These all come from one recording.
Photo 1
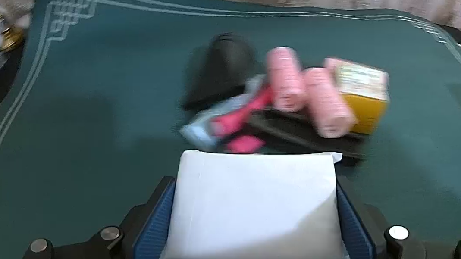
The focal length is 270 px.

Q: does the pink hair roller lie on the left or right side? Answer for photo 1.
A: right
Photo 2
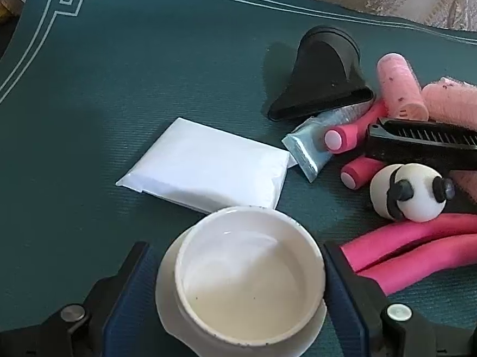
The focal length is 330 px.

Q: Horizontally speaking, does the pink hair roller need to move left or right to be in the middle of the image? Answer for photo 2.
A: left
